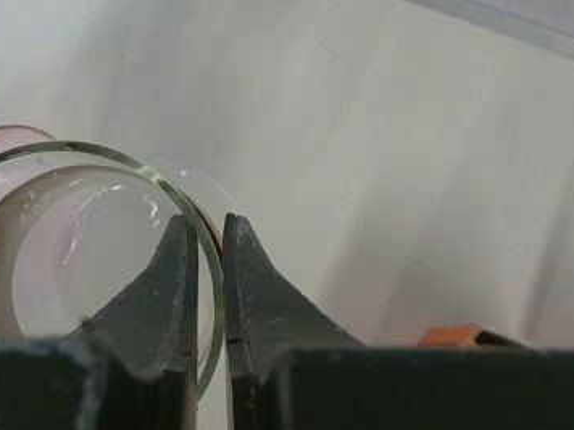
Prompt: Work out which of the spot at pixel column 58, row 237 and the spot at pixel column 558, row 182 is closer to the camera.
Response: the spot at pixel column 58, row 237

Prompt: How far into the scene is the spot at pixel column 186, row 223, counting from the camera (inches)?
Response: 5.3 inches

Prompt: Could you tell me how far apart the spot at pixel column 466, row 343 and the spot at pixel column 558, row 182 really are (inches)?
Response: 6.7 inches

